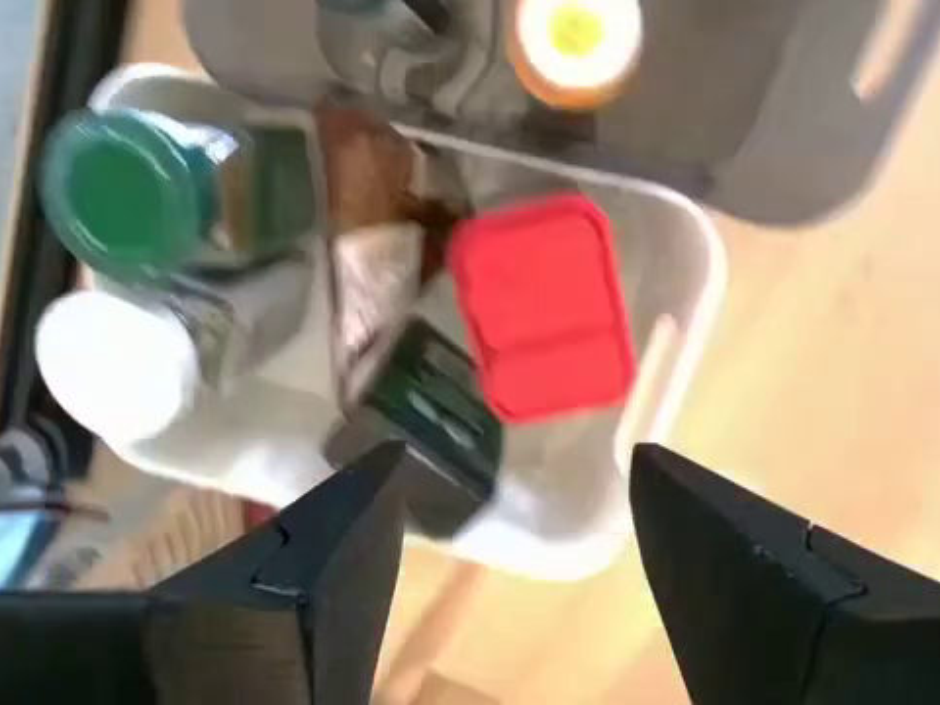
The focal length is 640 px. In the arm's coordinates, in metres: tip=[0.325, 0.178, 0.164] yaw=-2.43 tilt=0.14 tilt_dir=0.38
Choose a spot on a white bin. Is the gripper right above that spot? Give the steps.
White bin: pixel (688, 294)
Spot straight below the gripper: (530, 338)
Gap right in the image ≈ 0.047 m
Gap up in the image ≈ 0.011 m
Image right, in the arm's axes = (cos(yaw), sin(yaw)) = (cos(-2.43), sin(-2.43)) = (-0.757, -0.653)
Image up, in the arm's axes = (-sin(yaw), cos(yaw)) = (0.653, -0.757)
Move = gap right · image right + gap up · image up = 0.047 · (-0.757, -0.653) + 0.011 · (0.653, -0.757) = (-0.028, -0.039) m
New position = tip + move = (0.325, 0.178) + (-0.028, -0.039) = (0.297, 0.139) m
Length of the move = √((-0.028)² + (-0.039)²) = 0.048 m
Lined up (within 0.02 m)? 0.048 ≥ 0.02, so no
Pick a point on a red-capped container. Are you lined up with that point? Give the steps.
Red-capped container: pixel (541, 302)
Spot straight below the gripper: (530, 338)
Gap right in the image ≈ 0.003 m
Gap up in the image ≈ 0.011 m
Image right, in the arm's axes = (cos(yaw), sin(yaw)) = (cos(-2.43), sin(-2.43)) = (-0.757, -0.653)
Image up, in the arm's axes = (-sin(yaw), cos(yaw)) = (0.653, -0.757)
Move = gap right · image right + gap up · image up = 0.003 · (-0.757, -0.653) + 0.011 · (0.653, -0.757) = (0.005, -0.010) m
New position = tip + move = (0.325, 0.178) + (0.005, -0.010) = (0.330, 0.168) m
Length of the move = √(0.005² + (-0.010)²) = 0.011 m
Lined up (within 0.02 m)? 0.011 < 0.02, so yes
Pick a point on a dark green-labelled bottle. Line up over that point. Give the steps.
Dark green-labelled bottle: pixel (437, 414)
Spot straight below the gripper: (530, 338)
Gap right in the image ≈ -0.033 m
Gap up in the image ≈ -0.035 m
Image right, in the arm's axes = (cos(yaw), sin(yaw)) = (cos(-2.43), sin(-2.43)) = (-0.757, -0.653)
Image up, in the arm's axes = (-sin(yaw), cos(yaw)) = (0.653, -0.757)
Move = gap right · image right + gap up · image up = -0.033 · (-0.757, -0.653) + (-0.035) · (0.653, -0.757) = (0.002, 0.048) m
New position = tip + move = (0.325, 0.178) + (0.002, 0.048) = (0.327, 0.226) m
Length of the move = √(0.002² + 0.048²) = 0.048 m
Lined up already (within 0.02 m)? 0.048 ≥ 0.02, so no
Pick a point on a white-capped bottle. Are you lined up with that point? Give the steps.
White-capped bottle: pixel (116, 363)
Spot straight below the gripper: (530, 338)
Gap right in the image ≈ -0.119 m
Gap up in the image ≈ -0.005 m
Image right, in the arm's axes = (cos(yaw), sin(yaw)) = (cos(-2.43), sin(-2.43)) = (-0.757, -0.653)
Image up, in the arm's axes = (-sin(yaw), cos(yaw)) = (0.653, -0.757)
Move = gap right · image right + gap up · image up = -0.119 · (-0.757, -0.653) + (-0.005) · (0.653, -0.757) = (0.087, 0.081) m
New position = tip + move = (0.325, 0.178) + (0.087, 0.081) = (0.412, 0.259) m
Length of the move = √(0.087² + 0.081²) = 0.119 m
Lined up (within 0.02 m)? 0.119 ≥ 0.02, so no
